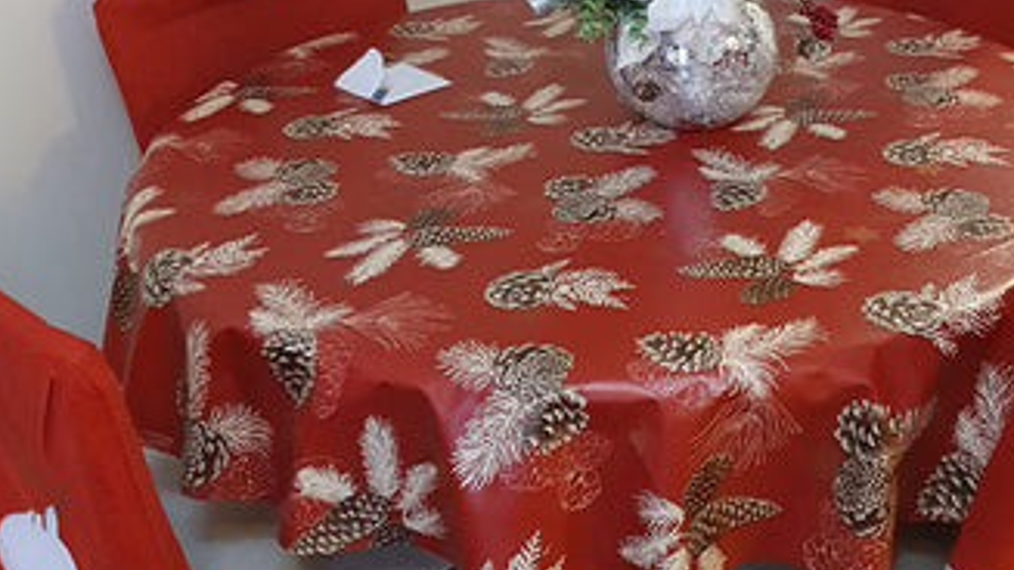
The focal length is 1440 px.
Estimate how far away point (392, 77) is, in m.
1.94
